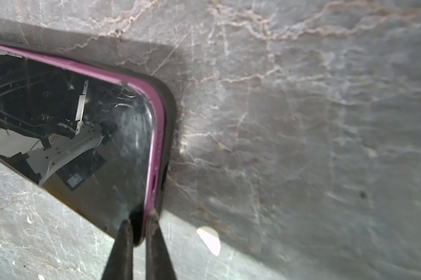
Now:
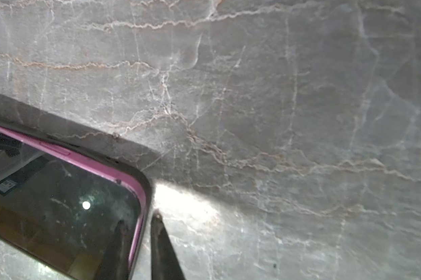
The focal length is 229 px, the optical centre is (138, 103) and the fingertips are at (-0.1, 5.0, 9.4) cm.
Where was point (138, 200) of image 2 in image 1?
[150, 106]
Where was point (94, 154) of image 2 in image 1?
[97, 63]
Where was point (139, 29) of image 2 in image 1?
out of view
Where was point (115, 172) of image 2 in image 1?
[122, 76]
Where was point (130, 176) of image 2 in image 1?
[140, 80]
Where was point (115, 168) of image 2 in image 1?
[122, 73]
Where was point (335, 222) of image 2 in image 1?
out of view
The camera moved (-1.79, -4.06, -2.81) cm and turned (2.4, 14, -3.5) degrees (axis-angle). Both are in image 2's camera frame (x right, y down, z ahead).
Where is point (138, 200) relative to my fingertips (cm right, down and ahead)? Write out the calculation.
Match in image 1: (150, 106)
Lens distortion: small
Corrected for the turn = (150, 106) rotated by (-2.4, -14, 3.5) degrees = (93, 115)
Disparity in y = 115 - 200 = -85 px
Pixels from centre = 115 - 103 = 12 px
Depth = (focal length * move down - pixels from centre * move ahead) / disparity = (229 * (-4.06) - 12 * (-2.81)) / (-85) = (-929.74 - (-33.72)) / (-85) = -896.02 / (-85) = 10.5 cm
Right of the camera ~ 0.0 cm
Down from the camera ~ 4.2 cm
Offset = (right, down, depth) - fingertips = (0.0, 4.2, 10.5) - (-0.1, 5.0, 9.4) = (0.1, -0.8, 1.1) cm
Between the fingers? maybe
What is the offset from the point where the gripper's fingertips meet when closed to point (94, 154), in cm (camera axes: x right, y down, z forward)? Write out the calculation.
Match in image 1: (97, 63)
Lens distortion: small
Corrected for the turn = (97, 63) rotated by (-2.4, -14, 3.5) degrees = (38, 66)
Disparity in y = 66 - 154 = -88 px
Pixels from centre = 66 - 103 = -37 px
Depth = (focal length * move down - pixels from centre * move ahead) / disparity = (229 * (-4.06) - (-37) * (-2.81)) / (-88) = (-929.74 - 103.97) / (-88) = -1033.71 / (-88) = 11.7 cm
Right of the camera ~ -2.3 cm
Down from the camera ~ 2.4 cm
Offset = (right, down, depth) - fingertips = (-2.3, 2.4, 11.7) - (-0.1, 5.0, 9.4) = (-2.2, -2.6, 2.3) cm
Between the fingers? no
